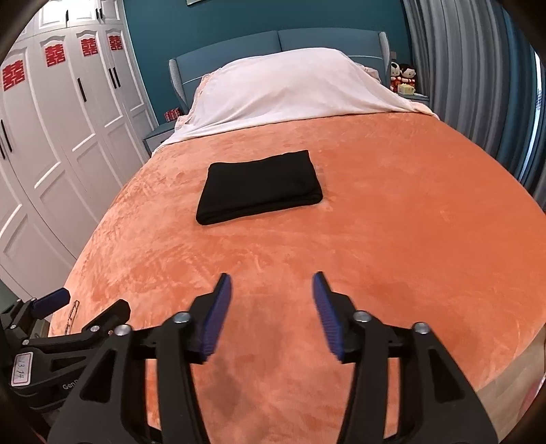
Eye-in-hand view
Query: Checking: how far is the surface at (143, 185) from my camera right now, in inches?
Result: 30.2 in
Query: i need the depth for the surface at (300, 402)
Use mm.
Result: 206 mm
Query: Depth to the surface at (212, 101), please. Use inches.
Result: 43.2 in
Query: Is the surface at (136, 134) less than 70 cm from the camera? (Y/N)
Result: N
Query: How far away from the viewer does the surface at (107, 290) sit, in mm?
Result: 400 mm
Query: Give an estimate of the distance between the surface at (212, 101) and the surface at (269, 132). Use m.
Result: 0.516 m
